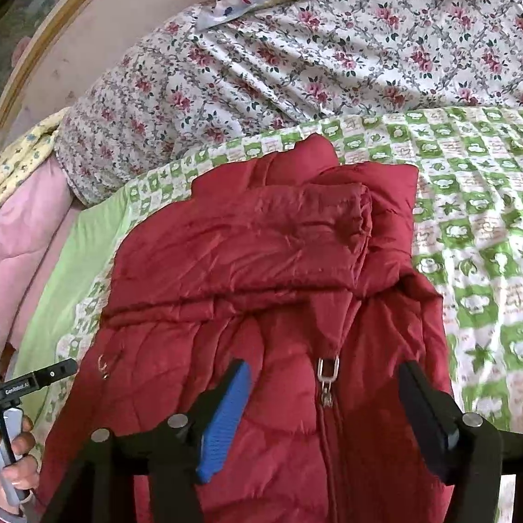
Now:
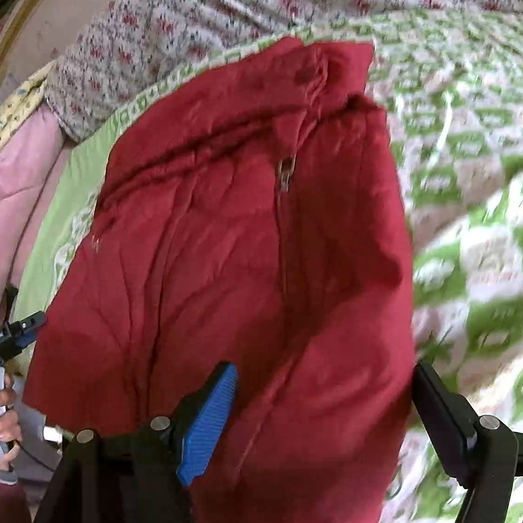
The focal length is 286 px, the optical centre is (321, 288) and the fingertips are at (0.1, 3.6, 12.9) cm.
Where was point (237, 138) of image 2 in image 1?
[266, 303]
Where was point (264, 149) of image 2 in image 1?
[299, 329]
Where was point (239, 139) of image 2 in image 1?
[268, 305]
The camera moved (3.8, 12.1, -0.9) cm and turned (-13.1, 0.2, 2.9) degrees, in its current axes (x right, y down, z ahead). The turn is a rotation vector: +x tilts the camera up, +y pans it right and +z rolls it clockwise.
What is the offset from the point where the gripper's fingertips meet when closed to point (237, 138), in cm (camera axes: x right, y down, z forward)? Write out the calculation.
Match in image 1: (266, 303)
Lens distortion: too large to triangulate
Estimated depth ≈ 27.2 cm
Right of the camera ≈ -9.1 cm
Down from the camera ≈ -16.5 cm
From the fingertips = (right, down, depth) - fingertips = (-9.1, -16.5, 27.2) - (0.1, 3.6, 12.9) = (-9.2, -20.1, 14.3) cm
Would closing now pinch that exact spot? no
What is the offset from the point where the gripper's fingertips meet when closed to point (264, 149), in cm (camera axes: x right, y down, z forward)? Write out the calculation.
Match in image 1: (299, 329)
Lens distortion: too large to triangulate
Estimated depth ≈ 25.7 cm
Right of the camera ≈ -5.7 cm
Down from the camera ≈ -13.9 cm
From the fingertips = (right, down, depth) - fingertips = (-5.7, -13.9, 25.7) - (0.1, 3.6, 12.9) = (-5.8, -17.5, 12.8) cm
Would closing now pinch that exact spot? no
